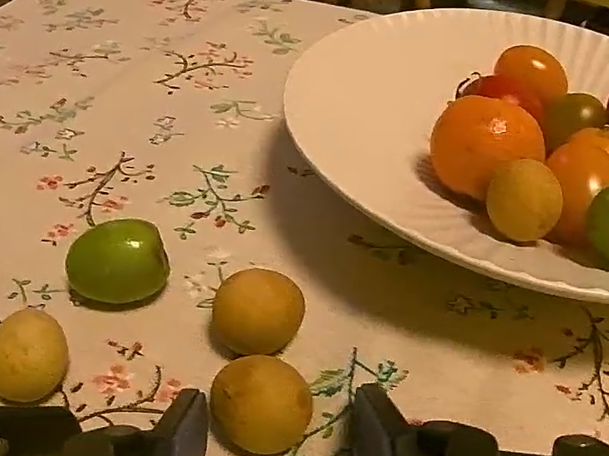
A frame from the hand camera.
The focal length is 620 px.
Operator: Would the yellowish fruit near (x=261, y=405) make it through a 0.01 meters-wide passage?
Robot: No.
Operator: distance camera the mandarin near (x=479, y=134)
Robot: 0.203 meters.
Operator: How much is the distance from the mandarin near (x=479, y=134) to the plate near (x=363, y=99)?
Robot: 0.067 meters.
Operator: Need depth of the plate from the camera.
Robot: 0.256 meters.
